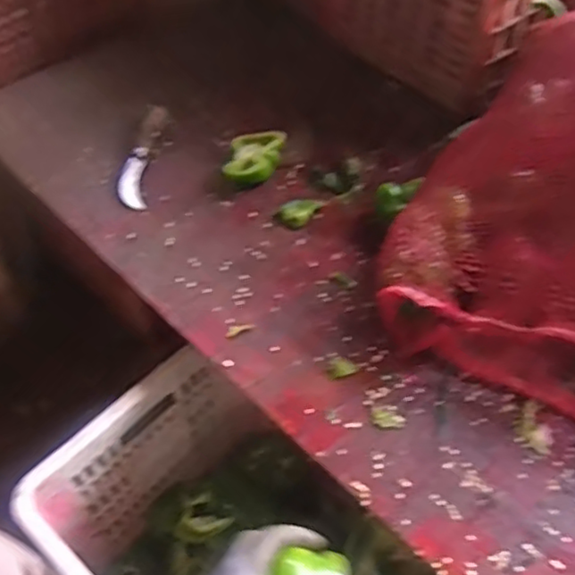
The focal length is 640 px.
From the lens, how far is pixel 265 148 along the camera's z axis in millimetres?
829

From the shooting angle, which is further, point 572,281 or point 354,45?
point 354,45

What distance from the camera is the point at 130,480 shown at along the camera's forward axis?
757 mm

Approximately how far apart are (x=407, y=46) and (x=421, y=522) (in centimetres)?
71.2

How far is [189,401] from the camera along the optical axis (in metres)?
0.779

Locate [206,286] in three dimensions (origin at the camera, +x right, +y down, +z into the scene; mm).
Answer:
(-91, 0, 711)

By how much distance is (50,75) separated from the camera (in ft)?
3.406

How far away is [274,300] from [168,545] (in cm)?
35.1

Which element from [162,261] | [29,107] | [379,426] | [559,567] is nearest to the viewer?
[559,567]

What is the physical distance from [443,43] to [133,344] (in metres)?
0.695

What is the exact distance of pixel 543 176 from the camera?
26.62 inches

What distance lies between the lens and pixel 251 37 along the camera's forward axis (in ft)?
3.886

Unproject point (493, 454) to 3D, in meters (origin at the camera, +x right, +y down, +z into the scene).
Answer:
(0.186, 0.152, 0.576)

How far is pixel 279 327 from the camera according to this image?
2.208ft

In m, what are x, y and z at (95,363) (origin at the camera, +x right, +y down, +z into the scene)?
(-0.345, 0.138, 1.121)

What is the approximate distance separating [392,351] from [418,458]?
12.0 cm

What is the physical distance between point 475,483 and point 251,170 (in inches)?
18.37

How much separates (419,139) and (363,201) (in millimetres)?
187

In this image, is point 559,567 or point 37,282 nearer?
point 559,567

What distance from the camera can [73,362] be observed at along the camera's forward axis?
110.9 cm

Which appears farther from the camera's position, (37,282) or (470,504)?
(37,282)

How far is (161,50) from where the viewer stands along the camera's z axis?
1.167m

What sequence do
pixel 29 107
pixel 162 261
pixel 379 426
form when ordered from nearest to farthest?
pixel 379 426, pixel 162 261, pixel 29 107
